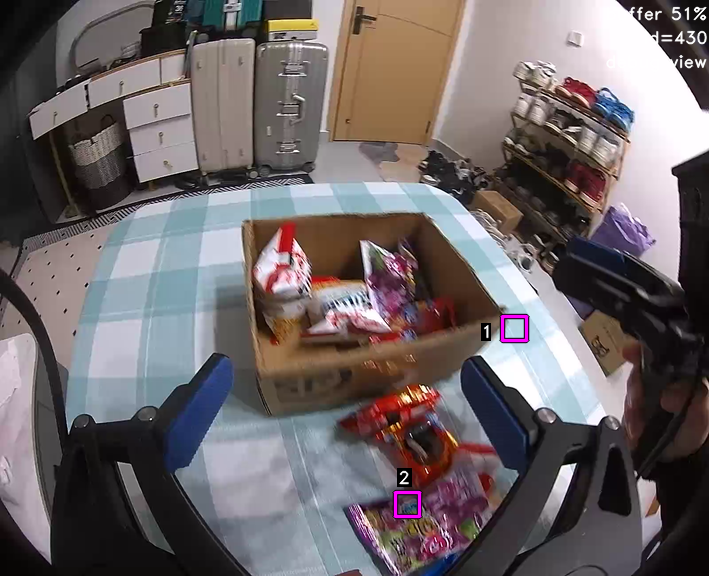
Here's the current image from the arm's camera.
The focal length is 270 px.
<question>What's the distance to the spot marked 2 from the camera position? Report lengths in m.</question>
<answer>0.169m.</answer>
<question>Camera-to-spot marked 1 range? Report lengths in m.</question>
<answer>0.338m.</answer>
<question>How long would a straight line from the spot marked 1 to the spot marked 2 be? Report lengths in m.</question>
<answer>0.281m.</answer>
